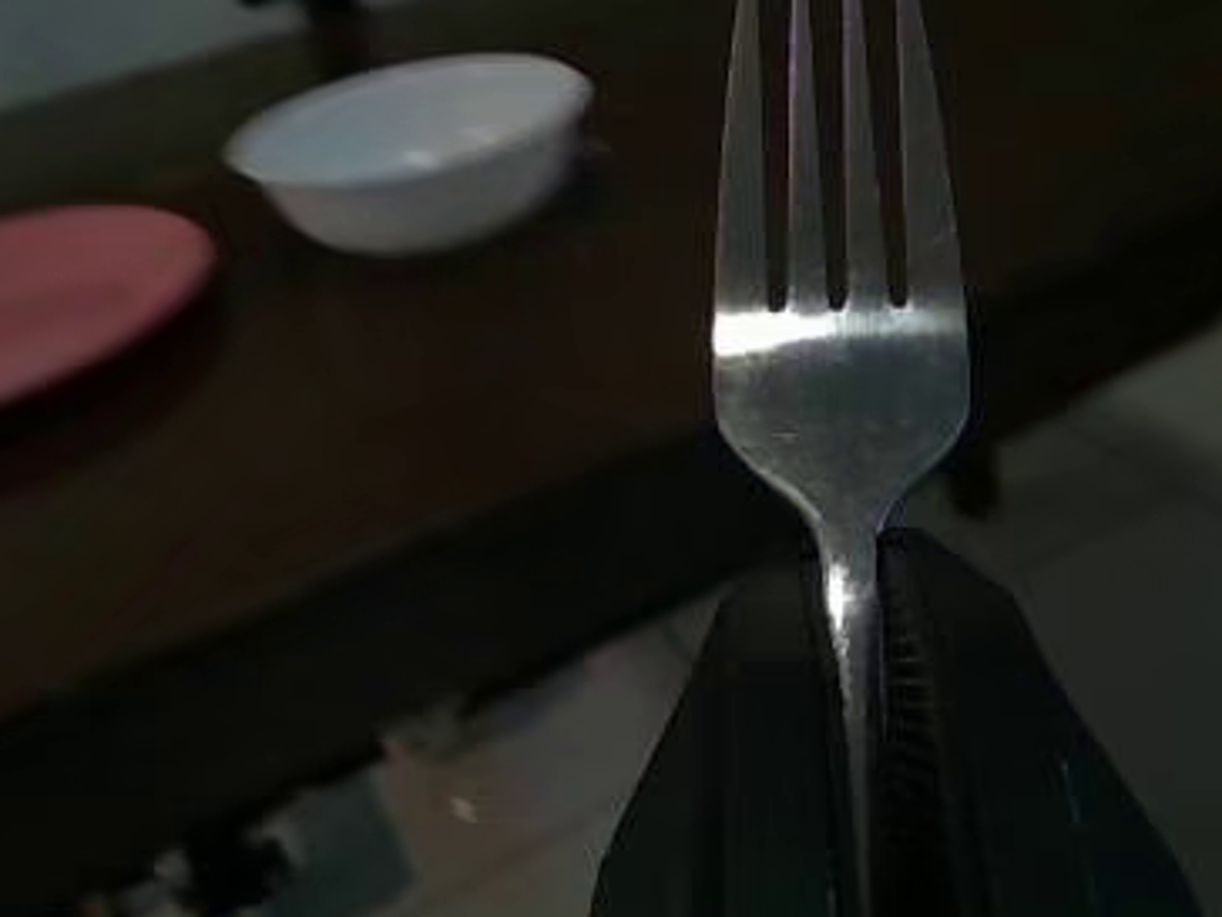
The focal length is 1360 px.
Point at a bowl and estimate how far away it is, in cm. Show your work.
Pixel: (441, 183)
Edge pixels: (252, 180), (575, 134)
Size in pixels = √((575 - 252)² + (180 - 134)²) = 326 px
Actual size ≈ 12.7 cm
Depth = focal length · actual size / size in pixels = 1360 · 12.7 / 326 = 53.0 cm
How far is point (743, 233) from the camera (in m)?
0.124
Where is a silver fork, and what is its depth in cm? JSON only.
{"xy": [837, 401], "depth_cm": 11.3}
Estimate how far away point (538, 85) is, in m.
0.588
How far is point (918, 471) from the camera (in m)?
0.107
